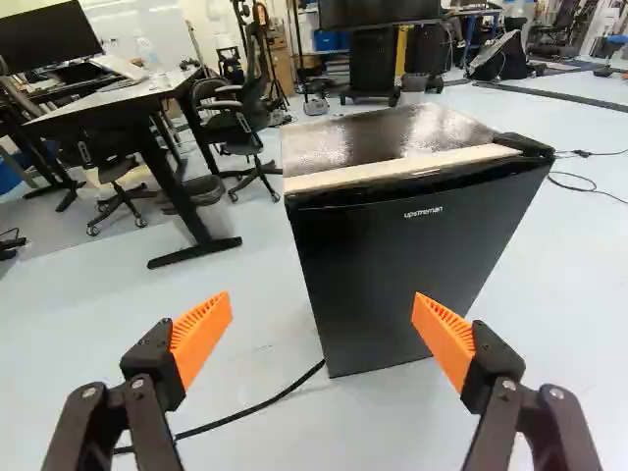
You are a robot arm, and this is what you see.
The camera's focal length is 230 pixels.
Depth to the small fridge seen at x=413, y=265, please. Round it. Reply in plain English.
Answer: 0.5m, roughly.
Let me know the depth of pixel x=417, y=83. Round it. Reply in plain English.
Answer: About 3.4m from the camera.
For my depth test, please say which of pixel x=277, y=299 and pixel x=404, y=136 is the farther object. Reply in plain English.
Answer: Pixel x=277, y=299 sits farther back.
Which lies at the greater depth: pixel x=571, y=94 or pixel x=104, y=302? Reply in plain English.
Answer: That would be pixel x=571, y=94.
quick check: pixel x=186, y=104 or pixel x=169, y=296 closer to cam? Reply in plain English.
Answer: Pixel x=169, y=296.
